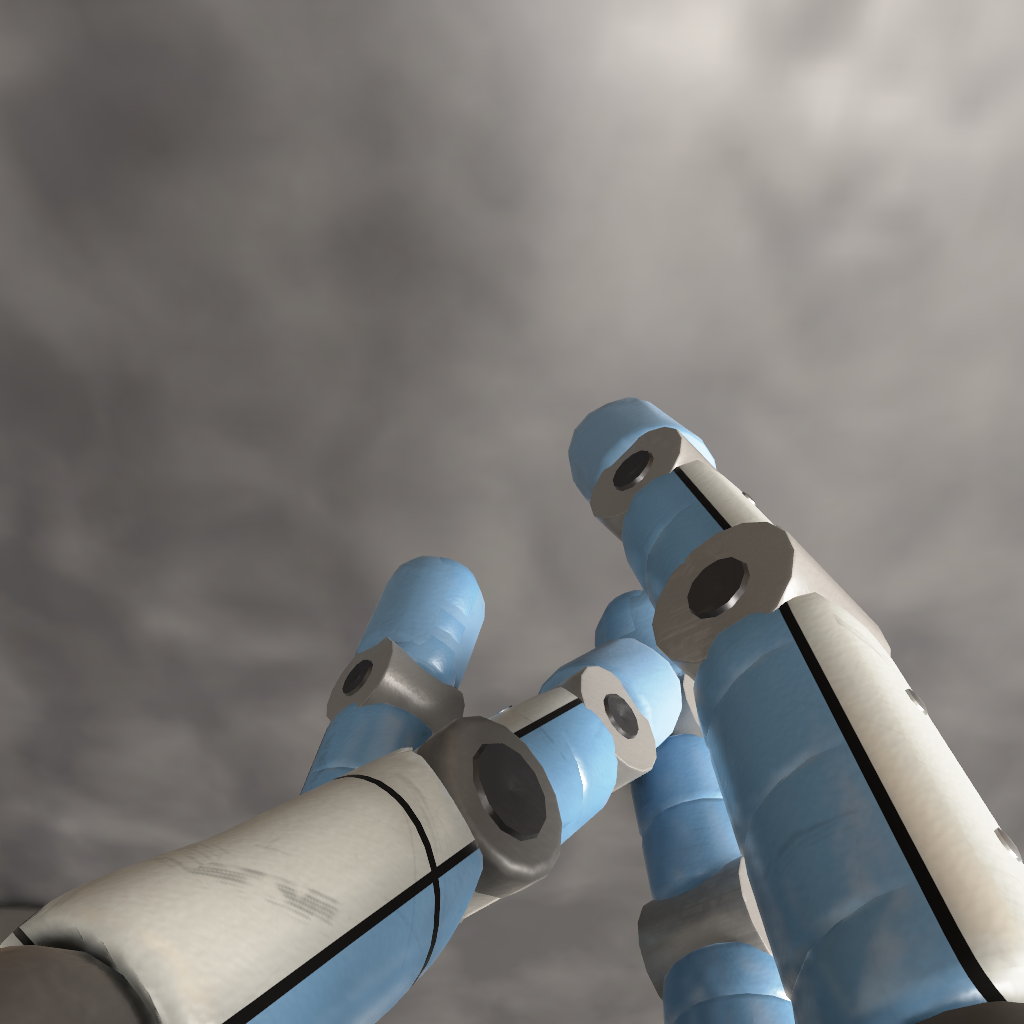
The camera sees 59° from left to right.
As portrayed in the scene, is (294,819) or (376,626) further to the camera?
(376,626)

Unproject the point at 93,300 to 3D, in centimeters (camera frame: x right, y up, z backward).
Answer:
(-9.9, 5.0, -21.5)

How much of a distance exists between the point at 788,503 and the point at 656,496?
0.512 feet

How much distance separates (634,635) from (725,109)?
0.385ft

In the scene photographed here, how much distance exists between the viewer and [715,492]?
9.0 centimetres

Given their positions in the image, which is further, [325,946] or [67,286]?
[67,286]

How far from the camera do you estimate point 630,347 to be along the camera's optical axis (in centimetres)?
21.7

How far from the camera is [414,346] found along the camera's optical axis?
0.718 feet

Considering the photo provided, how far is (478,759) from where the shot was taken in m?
0.077

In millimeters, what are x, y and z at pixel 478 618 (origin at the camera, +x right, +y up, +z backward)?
(-5, -16, -135)

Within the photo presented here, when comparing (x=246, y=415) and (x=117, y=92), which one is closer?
(x=117, y=92)

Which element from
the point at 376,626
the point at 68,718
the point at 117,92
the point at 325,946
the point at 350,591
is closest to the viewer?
the point at 325,946

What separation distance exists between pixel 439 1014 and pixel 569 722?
1.165 feet

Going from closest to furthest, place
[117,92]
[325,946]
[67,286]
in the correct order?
1. [325,946]
2. [117,92]
3. [67,286]

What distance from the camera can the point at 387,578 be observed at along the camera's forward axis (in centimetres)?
25.9

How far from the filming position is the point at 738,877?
102 mm

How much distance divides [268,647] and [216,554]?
36 millimetres

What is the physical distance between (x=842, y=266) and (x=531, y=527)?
3.96 inches

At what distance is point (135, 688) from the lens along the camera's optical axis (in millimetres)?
287

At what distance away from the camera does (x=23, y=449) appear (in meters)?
0.239

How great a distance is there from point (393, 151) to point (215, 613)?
14.4 cm

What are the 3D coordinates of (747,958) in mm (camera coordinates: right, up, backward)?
(25, -47, -96)

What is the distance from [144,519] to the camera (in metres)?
0.250
